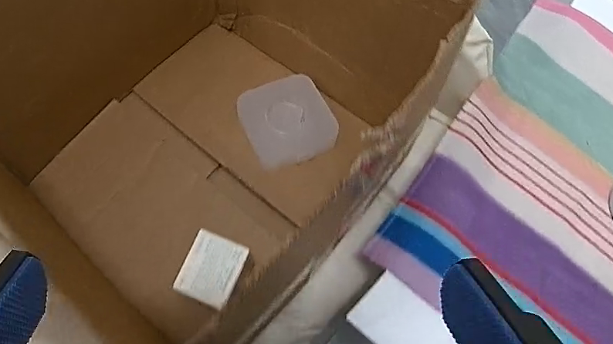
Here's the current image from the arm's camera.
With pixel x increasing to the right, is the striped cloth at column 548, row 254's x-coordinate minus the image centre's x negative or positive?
positive
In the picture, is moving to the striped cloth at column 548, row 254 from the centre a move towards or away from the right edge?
towards
